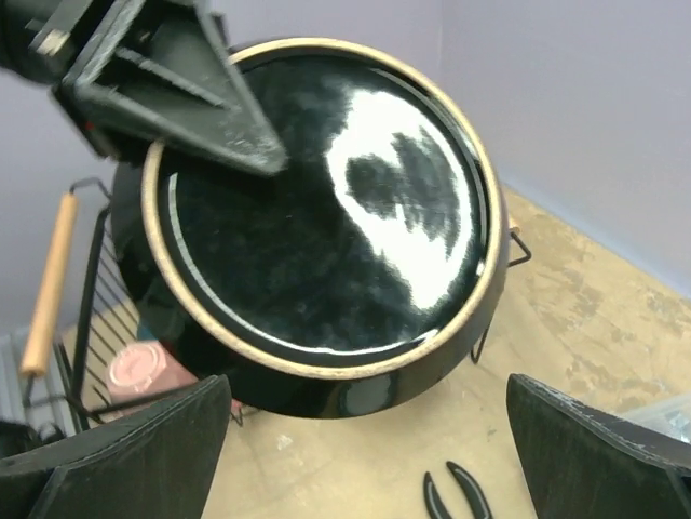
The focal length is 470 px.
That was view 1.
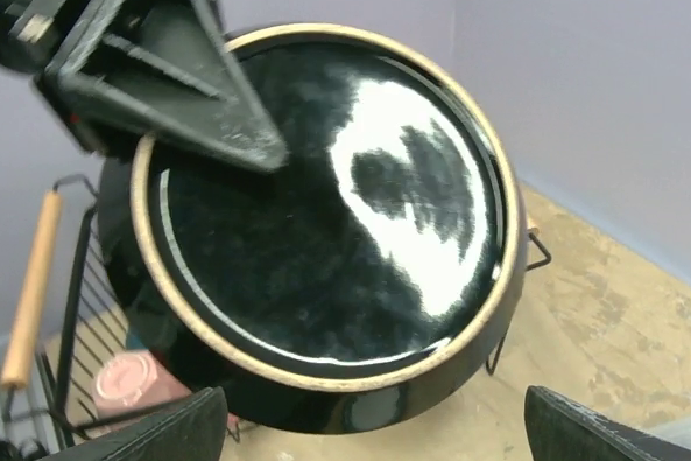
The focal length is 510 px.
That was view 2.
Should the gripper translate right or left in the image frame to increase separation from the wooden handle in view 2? right
